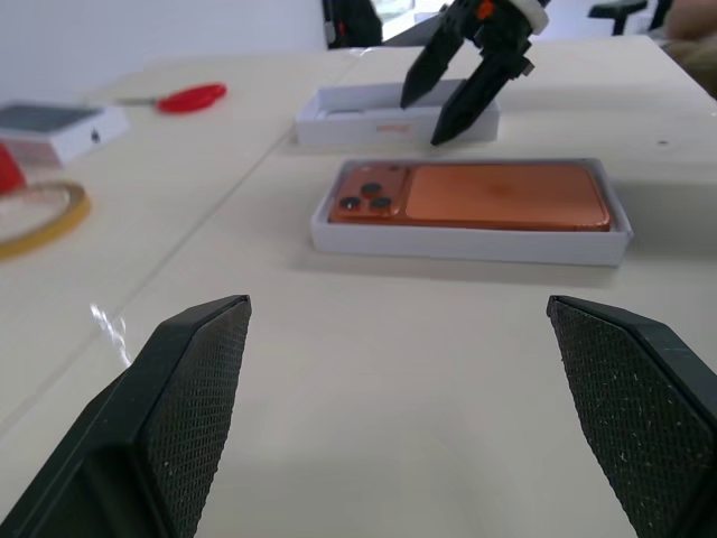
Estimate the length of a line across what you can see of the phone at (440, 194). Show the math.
True span ~ 15.9 cm
Opposite edges: (338, 193), (603, 197)
Apparent span = sqrt((603 - 338)**2 + (197 - 193)**2) = 265 px
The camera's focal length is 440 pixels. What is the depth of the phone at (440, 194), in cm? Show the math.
Distance from the camera = focal length * true span / apparent span = 440 * 15.9 / 265 = 26.4 cm
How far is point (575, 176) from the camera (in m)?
0.276
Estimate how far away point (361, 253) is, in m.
0.271
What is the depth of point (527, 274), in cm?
24.0
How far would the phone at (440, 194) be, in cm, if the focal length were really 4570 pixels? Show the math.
Distance from the camera = focal length * true span / apparent span = 4570 * 15.9 / 265 = 274.2 cm
